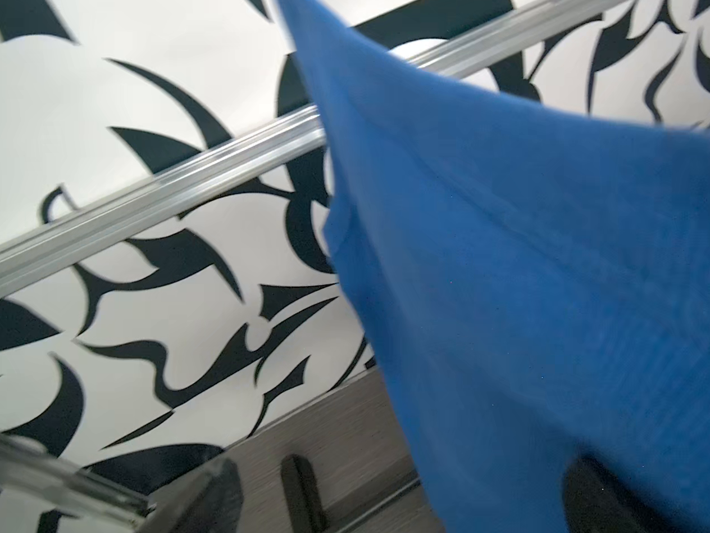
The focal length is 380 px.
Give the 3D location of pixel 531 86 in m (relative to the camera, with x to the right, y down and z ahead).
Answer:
(0.229, -0.217, 0.465)

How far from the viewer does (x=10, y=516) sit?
0.483 meters

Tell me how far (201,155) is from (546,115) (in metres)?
0.368

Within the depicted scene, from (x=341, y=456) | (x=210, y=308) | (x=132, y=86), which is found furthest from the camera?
(x=341, y=456)

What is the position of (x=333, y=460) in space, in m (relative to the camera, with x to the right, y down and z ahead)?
(-0.028, 0.266, 0.560)

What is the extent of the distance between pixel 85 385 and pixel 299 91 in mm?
406

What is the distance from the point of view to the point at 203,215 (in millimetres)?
416

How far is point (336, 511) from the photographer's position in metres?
0.508

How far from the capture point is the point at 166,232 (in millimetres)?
413

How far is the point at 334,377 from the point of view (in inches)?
25.00

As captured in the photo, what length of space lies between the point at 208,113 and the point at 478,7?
0.296 m

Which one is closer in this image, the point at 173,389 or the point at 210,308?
the point at 210,308

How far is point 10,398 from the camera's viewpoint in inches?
18.04

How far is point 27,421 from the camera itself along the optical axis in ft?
1.582

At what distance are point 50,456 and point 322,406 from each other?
34.8cm

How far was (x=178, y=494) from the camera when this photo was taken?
0.088m

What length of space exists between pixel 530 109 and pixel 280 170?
0.379 metres

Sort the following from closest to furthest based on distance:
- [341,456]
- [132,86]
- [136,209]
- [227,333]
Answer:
[132,86] < [136,209] < [227,333] < [341,456]

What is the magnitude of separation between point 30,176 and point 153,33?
0.504ft

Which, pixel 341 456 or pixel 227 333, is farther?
pixel 341 456

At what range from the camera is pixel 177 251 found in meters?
0.428

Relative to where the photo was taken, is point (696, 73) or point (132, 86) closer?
point (132, 86)

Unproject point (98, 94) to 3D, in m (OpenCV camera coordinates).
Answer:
(-0.205, -0.130, 0.329)
